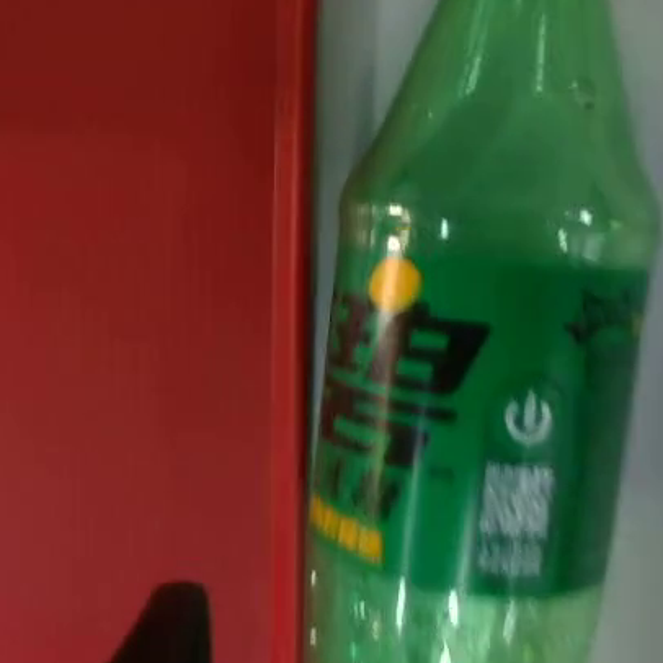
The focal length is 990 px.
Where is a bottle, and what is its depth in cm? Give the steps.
Position in the image: (500, 240)
Endpoints: (329, 333), (636, 369)
Size in the image = sqrt((636 - 329)**2 + (369 - 333)**2) = 309 px
Actual size ~ 5.8 cm
Distance from the camera = focal length * actual size / size in the image = 990 * 5.8 / 309 = 18.6 cm
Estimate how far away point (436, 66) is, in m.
0.219
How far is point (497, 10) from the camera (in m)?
0.217
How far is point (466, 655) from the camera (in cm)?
18.5
